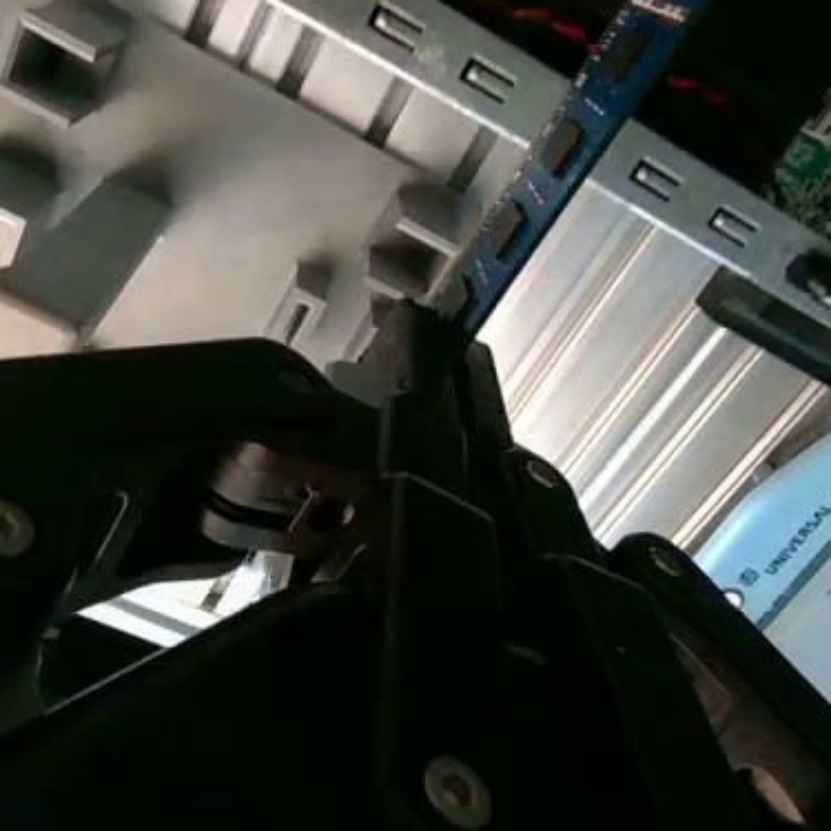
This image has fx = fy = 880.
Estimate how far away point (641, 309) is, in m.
0.39
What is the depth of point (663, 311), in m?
0.39
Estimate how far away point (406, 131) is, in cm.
35.1
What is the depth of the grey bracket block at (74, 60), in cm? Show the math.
True size ≈ 3.8 cm
Edges: (11, 38), (111, 73)
Apparent size = √((111 − 11)² + (73 − 38)²) = 106 px
Depth = focal length × true size ÷ apparent size = 880 × 3.8 ÷ 106 = 31.5 cm
